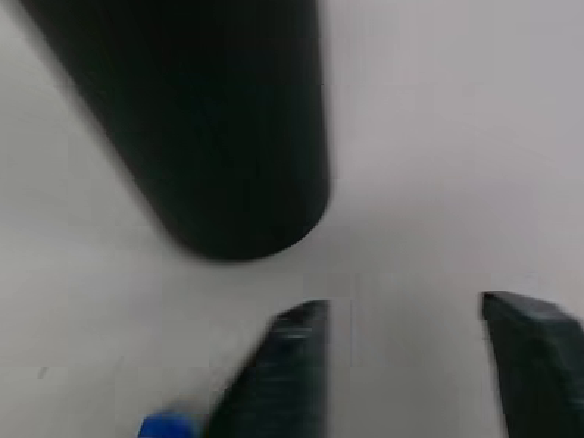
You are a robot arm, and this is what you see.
[INFO] camera range to the spot at x=337, y=196 (millimeters): 191
[INFO] the spot at x=339, y=210 range from camera (millimeters): 187
[INFO] the spot at x=495, y=324 depth (millimeters): 98
